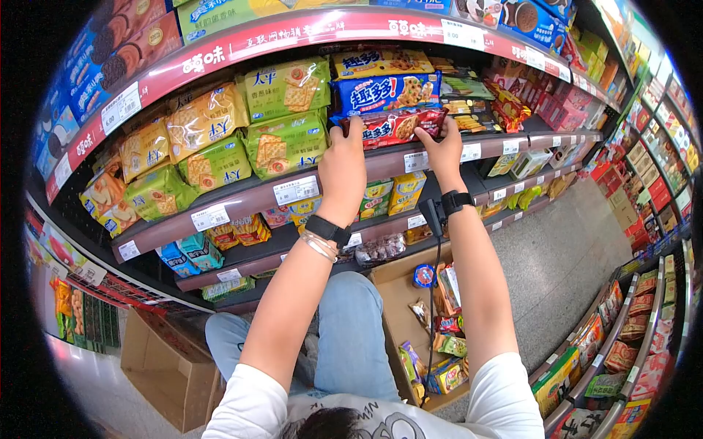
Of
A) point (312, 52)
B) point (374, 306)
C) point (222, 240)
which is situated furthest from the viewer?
point (222, 240)

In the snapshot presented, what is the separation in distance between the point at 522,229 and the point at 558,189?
0.406 m

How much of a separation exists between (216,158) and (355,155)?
236 mm

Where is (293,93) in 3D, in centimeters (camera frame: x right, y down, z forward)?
(-11.6, -19.8, 30.1)

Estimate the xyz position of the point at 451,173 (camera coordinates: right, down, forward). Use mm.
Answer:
(139, -77, 353)

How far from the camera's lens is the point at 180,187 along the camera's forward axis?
0.974ft

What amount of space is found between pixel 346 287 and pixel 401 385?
463 millimetres

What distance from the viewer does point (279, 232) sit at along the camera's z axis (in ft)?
2.160

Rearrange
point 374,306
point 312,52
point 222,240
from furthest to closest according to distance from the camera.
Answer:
point 222,240, point 374,306, point 312,52

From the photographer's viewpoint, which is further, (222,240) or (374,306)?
(222,240)

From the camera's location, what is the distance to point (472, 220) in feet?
1.055

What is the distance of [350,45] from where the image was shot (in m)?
0.339

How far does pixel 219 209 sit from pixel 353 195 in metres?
0.251

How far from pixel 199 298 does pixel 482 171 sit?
4.129 ft

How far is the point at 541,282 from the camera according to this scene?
40.31 inches

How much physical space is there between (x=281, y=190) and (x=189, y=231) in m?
0.211

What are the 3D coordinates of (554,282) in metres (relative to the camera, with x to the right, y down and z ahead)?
(1.171, 0.395, 1.015)

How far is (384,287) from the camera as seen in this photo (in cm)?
103.1

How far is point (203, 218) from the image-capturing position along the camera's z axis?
340 mm

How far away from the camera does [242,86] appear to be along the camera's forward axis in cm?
27.3

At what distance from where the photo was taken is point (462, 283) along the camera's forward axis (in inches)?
12.49
